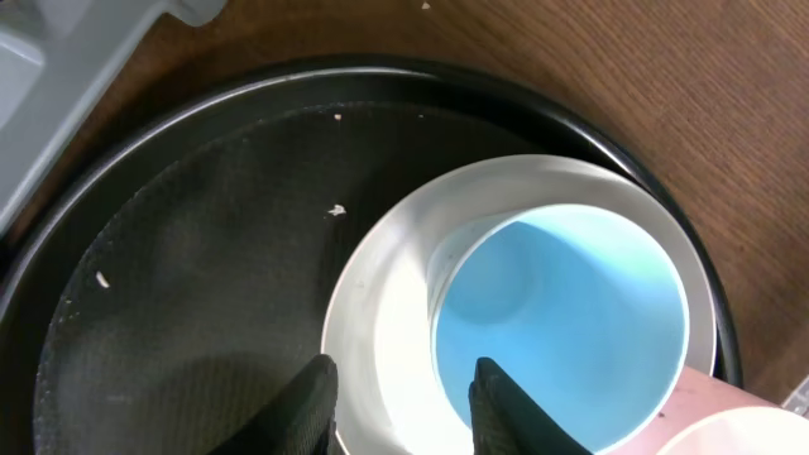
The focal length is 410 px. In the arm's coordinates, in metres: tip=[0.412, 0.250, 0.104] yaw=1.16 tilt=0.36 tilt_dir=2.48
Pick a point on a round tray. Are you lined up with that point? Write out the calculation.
Round tray: pixel (190, 278)
Going straight down, the gripper lands at: (382, 284)
Gap right in the picture ≈ -0.090 m
Gap up in the picture ≈ 0.002 m
Picture right, in the arm's axes = (cos(yaw), sin(yaw)) = (cos(1.16), sin(1.16)) = (0.399, 0.917)
Picture up, in the arm's axes = (-sin(yaw), cos(yaw)) = (-0.917, 0.399)
Move = gap right · picture right + gap up · picture up = -0.090 · (0.399, 0.917) + 0.002 · (-0.917, 0.399) = (-0.038, -0.082) m
New position = tip + move = (0.412, 0.250) + (-0.038, -0.082) = (0.374, 0.168) m
Distance to move = √((-0.038)² + (-0.082)²) = 0.090 m
Lined up (within 0.02 m)? 0.090 ≥ 0.02, so no
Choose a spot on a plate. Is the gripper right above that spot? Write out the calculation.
Plate: pixel (378, 315)
Going straight down, the gripper lands at: (382, 284)
Gap right in the picture ≈ -0.001 m
Gap up in the picture ≈ -0.016 m
Picture right, in the arm's axes = (cos(yaw), sin(yaw)) = (cos(1.16), sin(1.16)) = (0.399, 0.917)
Picture up, in the arm's axes = (-sin(yaw), cos(yaw)) = (-0.917, 0.399)
Move = gap right · picture right + gap up · picture up = -0.001 · (0.399, 0.917) + (-0.016) · (-0.917, 0.399) = (0.014, -0.007) m
New position = tip + move = (0.412, 0.250) + (0.014, -0.007) = (0.426, 0.243) m
Distance to move = √(0.014² + (-0.007)²) = 0.016 m
Lined up (within 0.02 m)? 0.016 < 0.02, so yes
